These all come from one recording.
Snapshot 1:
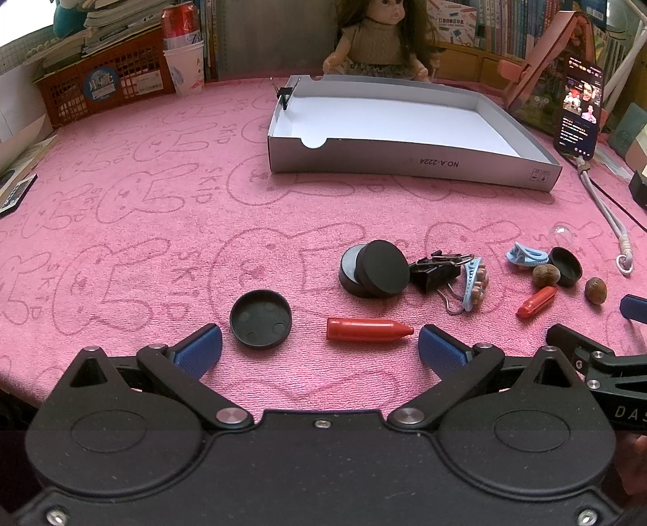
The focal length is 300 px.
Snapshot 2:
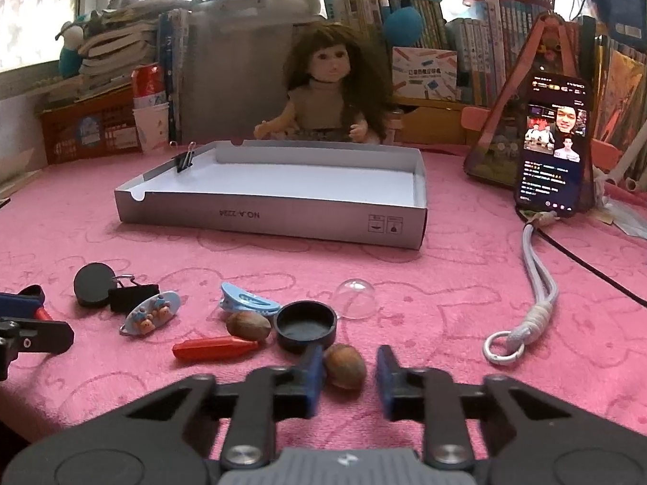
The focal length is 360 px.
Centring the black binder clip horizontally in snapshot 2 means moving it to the right.
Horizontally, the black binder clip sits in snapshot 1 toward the right.
